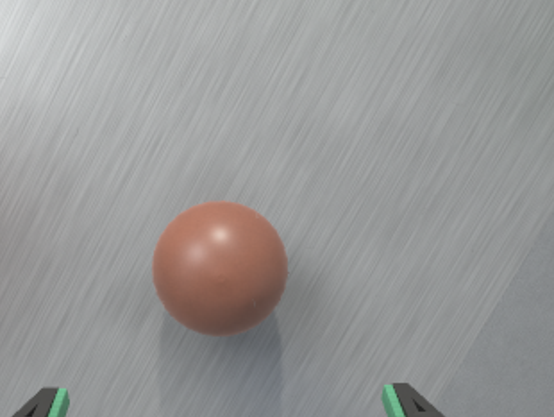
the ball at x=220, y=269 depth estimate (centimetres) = 18.2
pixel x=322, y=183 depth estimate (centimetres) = 24.4
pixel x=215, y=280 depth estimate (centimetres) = 18.2
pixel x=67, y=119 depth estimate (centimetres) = 23.0
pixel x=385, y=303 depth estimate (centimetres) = 24.8
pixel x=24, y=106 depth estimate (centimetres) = 22.7
